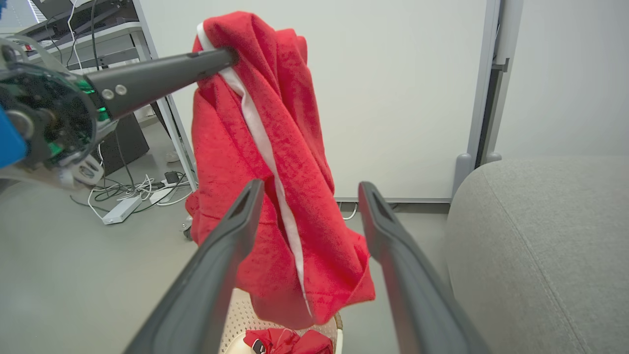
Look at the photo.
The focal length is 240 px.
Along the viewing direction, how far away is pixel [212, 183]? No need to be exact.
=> About 5 inches
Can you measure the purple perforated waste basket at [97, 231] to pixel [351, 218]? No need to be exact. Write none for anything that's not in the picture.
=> none
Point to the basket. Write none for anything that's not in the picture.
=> [236, 314]
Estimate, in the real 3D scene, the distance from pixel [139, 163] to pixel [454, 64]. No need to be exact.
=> About 84 inches
